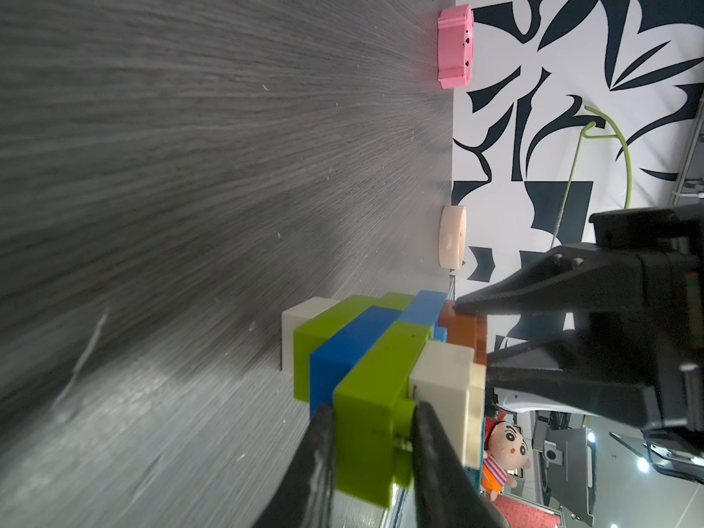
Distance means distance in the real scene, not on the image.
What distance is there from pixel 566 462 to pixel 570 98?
39.07 inches

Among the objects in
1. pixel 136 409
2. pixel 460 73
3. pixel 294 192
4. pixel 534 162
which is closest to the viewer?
pixel 136 409

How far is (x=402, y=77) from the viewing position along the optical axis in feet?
0.943

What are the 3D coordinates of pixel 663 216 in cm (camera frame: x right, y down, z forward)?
(13.7, -1.9, 12.1)

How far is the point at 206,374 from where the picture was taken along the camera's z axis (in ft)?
0.386

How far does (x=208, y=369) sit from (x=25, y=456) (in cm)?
4.8

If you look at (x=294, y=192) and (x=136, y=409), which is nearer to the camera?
(x=136, y=409)

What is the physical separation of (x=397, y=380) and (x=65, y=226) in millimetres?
95

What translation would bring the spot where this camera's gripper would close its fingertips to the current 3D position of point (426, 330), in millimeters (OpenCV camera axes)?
(26, -21, 27)

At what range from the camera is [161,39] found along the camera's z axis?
0.089 metres

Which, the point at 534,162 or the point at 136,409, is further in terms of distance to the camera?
the point at 534,162

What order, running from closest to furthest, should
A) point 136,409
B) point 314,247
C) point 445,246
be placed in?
1. point 136,409
2. point 314,247
3. point 445,246

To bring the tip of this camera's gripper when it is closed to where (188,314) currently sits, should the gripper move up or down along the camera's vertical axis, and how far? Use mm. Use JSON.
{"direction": "up", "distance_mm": 31}

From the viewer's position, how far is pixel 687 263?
114mm

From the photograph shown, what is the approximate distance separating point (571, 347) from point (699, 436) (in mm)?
55

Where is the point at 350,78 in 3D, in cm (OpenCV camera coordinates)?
(-0.1, -11.5, 19.2)

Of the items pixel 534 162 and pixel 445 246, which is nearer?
pixel 445 246

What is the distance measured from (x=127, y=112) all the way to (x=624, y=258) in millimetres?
184

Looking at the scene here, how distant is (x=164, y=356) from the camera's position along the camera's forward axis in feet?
0.335

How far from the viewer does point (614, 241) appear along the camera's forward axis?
152mm

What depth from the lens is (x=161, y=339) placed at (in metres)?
0.101

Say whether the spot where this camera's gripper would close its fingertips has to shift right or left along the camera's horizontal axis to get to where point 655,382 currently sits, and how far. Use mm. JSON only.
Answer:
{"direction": "right", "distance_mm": 126}

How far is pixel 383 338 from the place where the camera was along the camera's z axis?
12.1 centimetres

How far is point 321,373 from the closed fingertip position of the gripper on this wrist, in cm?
2.4

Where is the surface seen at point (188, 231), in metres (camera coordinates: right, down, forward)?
(-0.055, -0.011, 0.104)

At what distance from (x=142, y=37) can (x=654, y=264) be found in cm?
19.7

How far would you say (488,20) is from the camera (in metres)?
0.574
